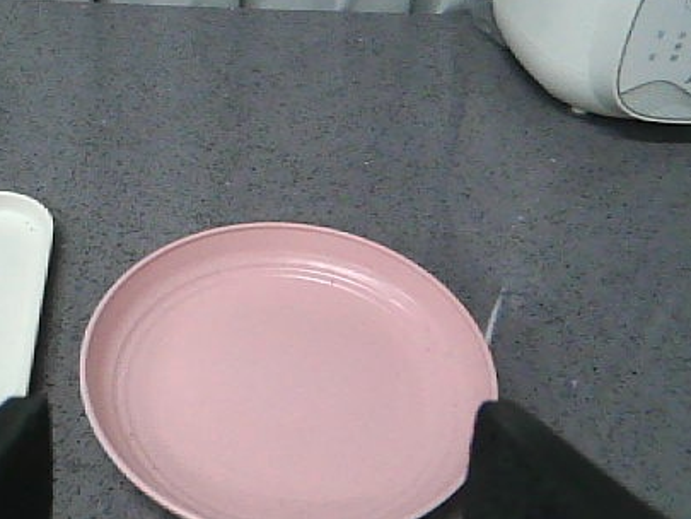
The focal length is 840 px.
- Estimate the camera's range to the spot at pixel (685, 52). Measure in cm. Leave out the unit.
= 59.8
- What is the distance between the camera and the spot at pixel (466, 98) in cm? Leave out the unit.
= 67.4
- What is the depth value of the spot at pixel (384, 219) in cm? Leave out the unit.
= 54.3
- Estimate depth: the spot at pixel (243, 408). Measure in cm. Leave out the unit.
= 40.7
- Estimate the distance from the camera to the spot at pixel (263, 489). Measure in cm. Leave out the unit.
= 37.6
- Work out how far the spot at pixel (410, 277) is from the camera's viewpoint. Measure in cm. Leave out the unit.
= 46.6
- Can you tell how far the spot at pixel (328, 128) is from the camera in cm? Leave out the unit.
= 61.8
